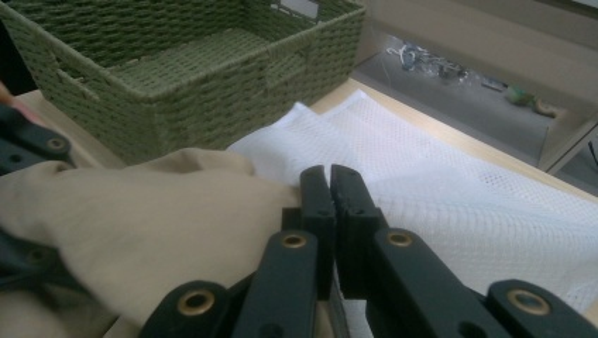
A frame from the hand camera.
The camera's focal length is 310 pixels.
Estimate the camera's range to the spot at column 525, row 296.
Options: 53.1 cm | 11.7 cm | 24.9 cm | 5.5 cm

5.5 cm

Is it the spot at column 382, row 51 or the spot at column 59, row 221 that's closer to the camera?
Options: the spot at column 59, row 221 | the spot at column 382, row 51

the spot at column 59, row 221

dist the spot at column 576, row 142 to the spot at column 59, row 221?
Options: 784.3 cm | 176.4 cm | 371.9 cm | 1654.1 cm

176.4 cm

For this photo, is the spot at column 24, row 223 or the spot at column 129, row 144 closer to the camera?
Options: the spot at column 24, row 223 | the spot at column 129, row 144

the spot at column 24, row 223

